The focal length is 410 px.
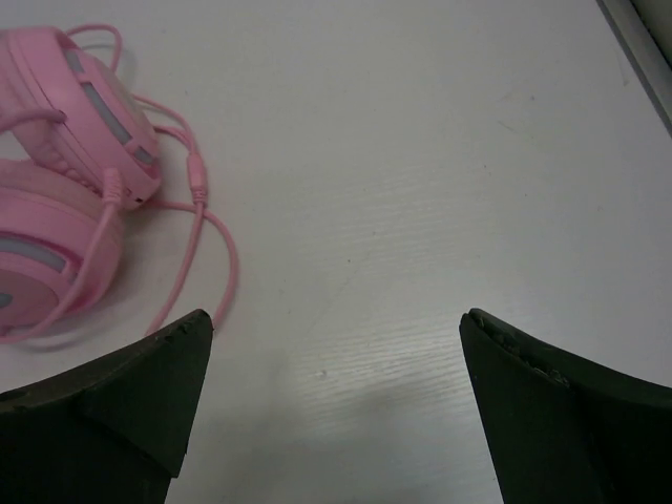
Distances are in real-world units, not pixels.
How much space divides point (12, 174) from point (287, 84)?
181mm

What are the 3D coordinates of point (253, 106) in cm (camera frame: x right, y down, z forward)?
(-6.3, -10.6, 29.4)

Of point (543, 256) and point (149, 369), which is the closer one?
point (149, 369)

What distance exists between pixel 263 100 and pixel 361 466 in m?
0.245

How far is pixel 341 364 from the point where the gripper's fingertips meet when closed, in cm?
8.8

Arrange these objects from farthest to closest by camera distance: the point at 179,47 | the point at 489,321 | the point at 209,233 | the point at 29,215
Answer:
the point at 179,47 > the point at 209,233 > the point at 29,215 > the point at 489,321

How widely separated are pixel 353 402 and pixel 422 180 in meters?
0.142

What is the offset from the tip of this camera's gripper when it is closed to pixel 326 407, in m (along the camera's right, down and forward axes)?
(-0.006, 0.059, 0.072)

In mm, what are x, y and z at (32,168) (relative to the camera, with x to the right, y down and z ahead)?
(-145, -40, 191)

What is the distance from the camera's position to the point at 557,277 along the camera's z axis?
0.777 ft

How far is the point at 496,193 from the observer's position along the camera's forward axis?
258mm

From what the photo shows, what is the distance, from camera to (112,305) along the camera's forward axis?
0.250m

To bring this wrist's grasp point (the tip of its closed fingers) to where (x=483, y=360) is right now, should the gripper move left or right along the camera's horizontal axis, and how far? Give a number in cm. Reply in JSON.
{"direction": "right", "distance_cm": 4.5}

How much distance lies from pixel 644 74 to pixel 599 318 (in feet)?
0.601

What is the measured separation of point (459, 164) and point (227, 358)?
0.186 m

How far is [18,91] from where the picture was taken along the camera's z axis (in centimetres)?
18.6

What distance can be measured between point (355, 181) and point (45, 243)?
6.72 inches

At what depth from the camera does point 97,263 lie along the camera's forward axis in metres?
0.202

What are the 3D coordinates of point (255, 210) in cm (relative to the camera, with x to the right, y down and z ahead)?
(-5.5, -2.9, 26.5)

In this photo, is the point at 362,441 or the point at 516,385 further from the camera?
the point at 362,441

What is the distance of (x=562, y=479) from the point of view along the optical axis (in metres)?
0.082

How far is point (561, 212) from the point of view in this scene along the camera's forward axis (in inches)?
9.87

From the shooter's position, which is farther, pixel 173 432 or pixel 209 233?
pixel 209 233

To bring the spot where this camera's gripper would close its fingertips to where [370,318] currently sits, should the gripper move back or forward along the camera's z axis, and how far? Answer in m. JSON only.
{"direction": "forward", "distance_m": 0.087}

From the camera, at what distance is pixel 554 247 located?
24.3cm

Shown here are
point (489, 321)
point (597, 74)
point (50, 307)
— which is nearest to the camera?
point (489, 321)

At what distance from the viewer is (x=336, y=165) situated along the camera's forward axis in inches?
10.73
